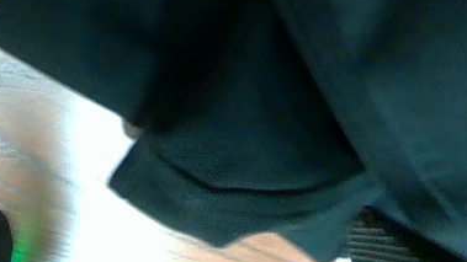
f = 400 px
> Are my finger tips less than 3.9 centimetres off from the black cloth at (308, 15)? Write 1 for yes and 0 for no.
0
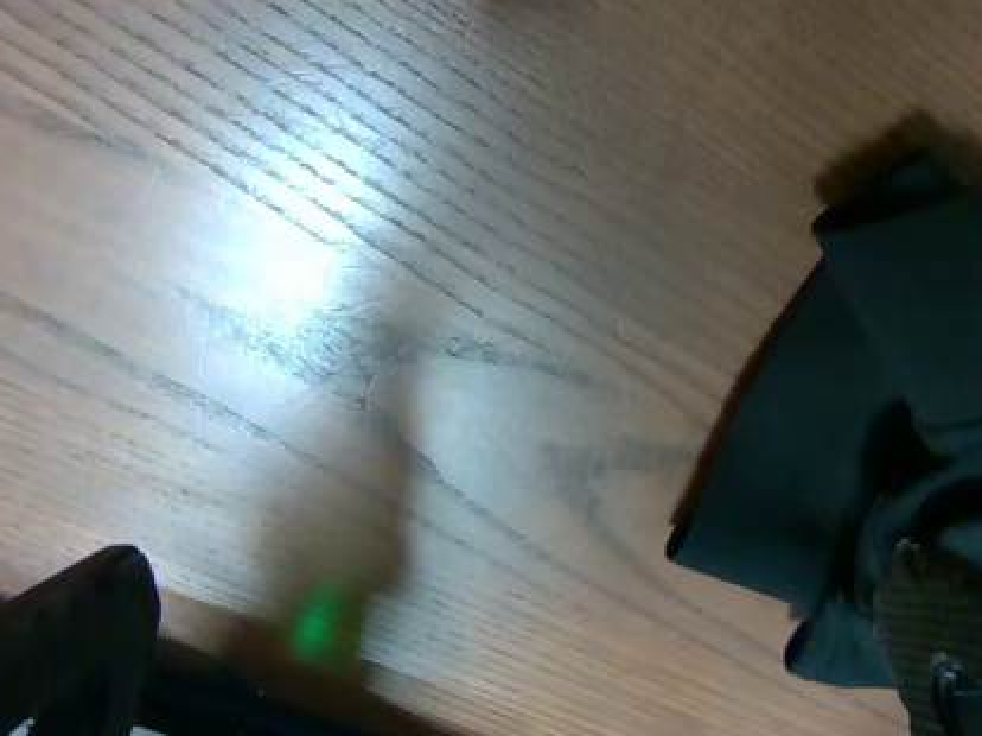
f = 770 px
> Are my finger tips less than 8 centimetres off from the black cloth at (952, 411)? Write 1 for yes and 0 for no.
0
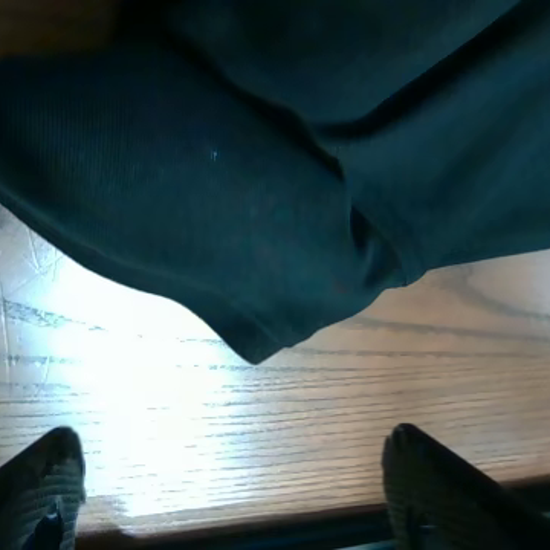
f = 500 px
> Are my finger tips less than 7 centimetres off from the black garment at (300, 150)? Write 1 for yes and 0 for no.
0
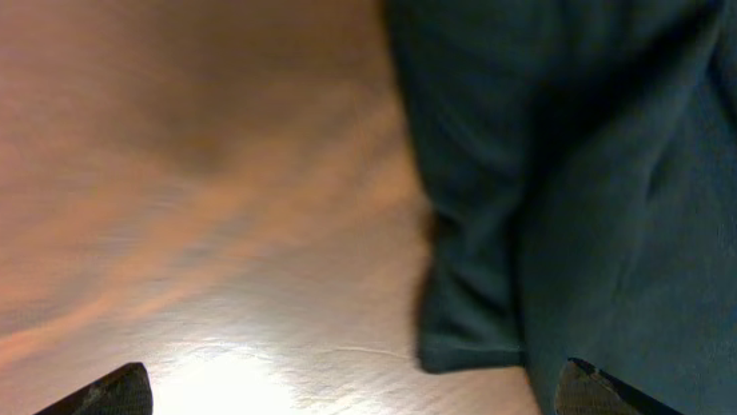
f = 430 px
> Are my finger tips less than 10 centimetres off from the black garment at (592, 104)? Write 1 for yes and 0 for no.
0
